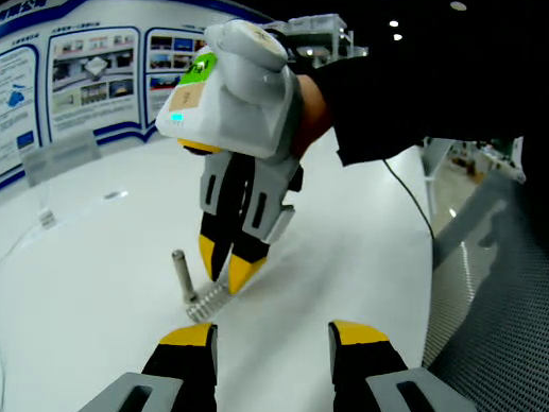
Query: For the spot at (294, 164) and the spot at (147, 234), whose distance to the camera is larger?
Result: spot at (147, 234)
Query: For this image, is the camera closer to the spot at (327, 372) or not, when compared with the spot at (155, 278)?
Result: yep
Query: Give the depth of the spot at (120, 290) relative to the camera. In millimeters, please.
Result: 194
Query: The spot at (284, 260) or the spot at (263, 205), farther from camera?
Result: spot at (284, 260)
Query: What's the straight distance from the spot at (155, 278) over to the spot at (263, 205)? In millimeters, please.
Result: 161
